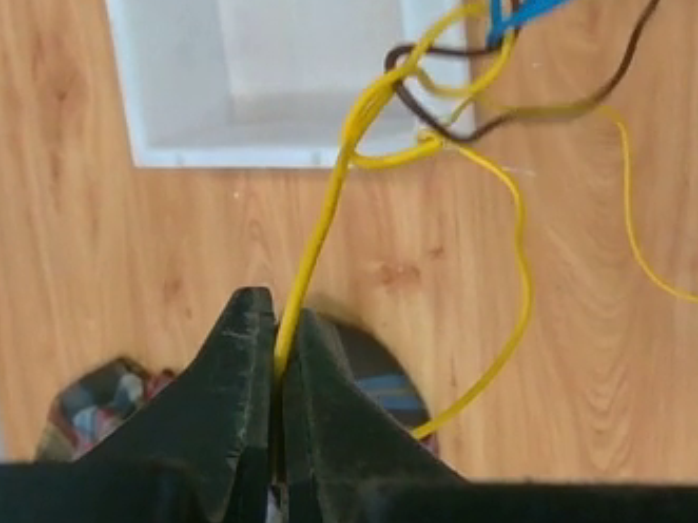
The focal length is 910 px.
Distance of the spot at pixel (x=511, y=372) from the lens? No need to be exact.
499 mm.
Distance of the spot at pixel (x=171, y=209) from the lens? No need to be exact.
603 mm.
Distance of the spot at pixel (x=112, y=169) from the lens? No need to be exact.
623 mm.
